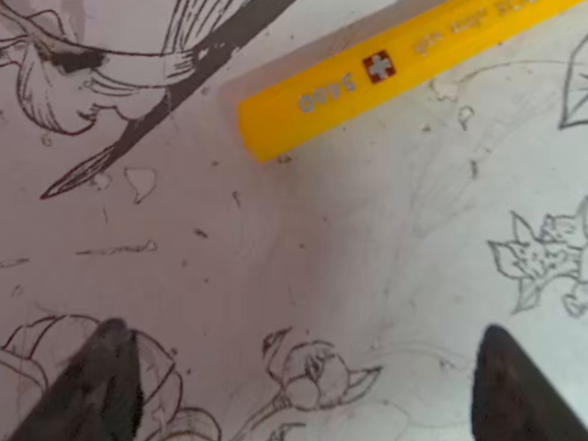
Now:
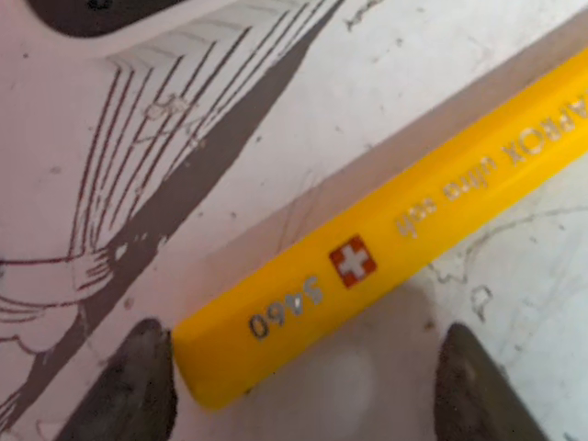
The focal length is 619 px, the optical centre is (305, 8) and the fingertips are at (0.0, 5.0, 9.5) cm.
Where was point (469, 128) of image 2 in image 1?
out of view
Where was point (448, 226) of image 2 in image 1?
[449, 52]
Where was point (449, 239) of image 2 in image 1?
[449, 62]
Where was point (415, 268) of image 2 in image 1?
[422, 80]
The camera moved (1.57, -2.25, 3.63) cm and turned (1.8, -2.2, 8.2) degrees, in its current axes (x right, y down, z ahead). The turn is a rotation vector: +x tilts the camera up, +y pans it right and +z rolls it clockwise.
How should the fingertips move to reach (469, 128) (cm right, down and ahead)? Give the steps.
Match in image 1: out of view, so can't triangulate
Depth by eye ~ 9.5 cm
Right of the camera = (x - centre x) * depth / focal length = (469 - 305) * 9.5 / 619 = 2.5 cm
Down from the camera = (y - centre y) * depth / focal length = (128 - 8) * 9.5 / 619 = 1.8 cm
From the fingertips = (right, down, depth) - fingertips = (2.5, 1.8, 9.5) - (0.0, 5.0, 9.5) = (2.5, -3.2, 0.0) cm
Between the fingers? no
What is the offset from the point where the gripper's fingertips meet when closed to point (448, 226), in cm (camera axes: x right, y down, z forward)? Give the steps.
Match in image 1: (449, 52)
Lens distortion: small
With the camera's turn undone = (449, 52) rotated by (-1.8, 2.2, -8.2) degrees = (481, 49)
Parallax in y = 49 - 226 = -177 px
Pixels from centre = 49 - 8 = 41 px
Depth = (focal length * move down - pixels from centre * move ahead) / parallax = (619 * (-2.25) - 41 * 3.63) / (-177) = (-1392.75 - 148.83) / (-177) = -1541.58 / (-177) = 8.7 cm
Right of the camera ~ 2.0 cm
Down from the camera ~ 2.9 cm
From the fingertips = (right, down, depth) - fingertips = (2.0, 2.9, 8.7) - (0.0, 5.0, 9.5) = (2.0, -2.1, -0.8) cm
Between the fingers? no
